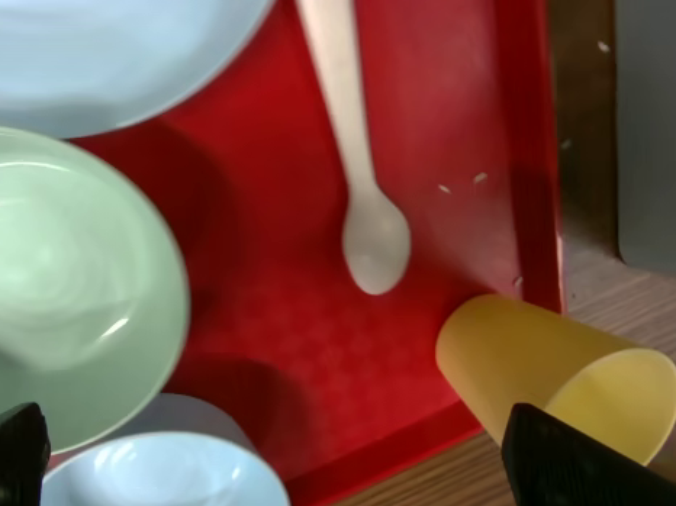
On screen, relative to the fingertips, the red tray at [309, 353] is higher.
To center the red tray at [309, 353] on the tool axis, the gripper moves 2 centimetres to the right and 8 centimetres down.
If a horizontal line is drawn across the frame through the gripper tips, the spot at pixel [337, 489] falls below it.
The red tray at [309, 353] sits 15 centimetres from the gripper's fingertips.
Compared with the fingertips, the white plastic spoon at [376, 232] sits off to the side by 5 centimetres to the right.
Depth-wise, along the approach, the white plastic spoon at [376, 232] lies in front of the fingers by 13 centimetres.
